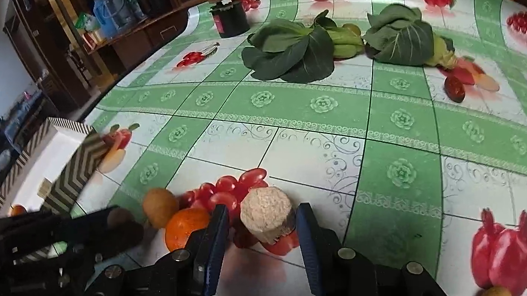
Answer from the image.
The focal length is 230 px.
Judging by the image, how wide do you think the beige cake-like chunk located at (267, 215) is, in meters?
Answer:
0.027m.
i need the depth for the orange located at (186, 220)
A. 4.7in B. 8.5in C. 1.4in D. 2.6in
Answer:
A
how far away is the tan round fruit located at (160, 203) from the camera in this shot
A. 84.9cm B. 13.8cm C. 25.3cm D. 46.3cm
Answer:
B
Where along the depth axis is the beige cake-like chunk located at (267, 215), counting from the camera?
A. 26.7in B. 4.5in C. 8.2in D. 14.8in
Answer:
B
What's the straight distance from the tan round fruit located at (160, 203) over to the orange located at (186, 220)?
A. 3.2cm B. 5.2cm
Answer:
A
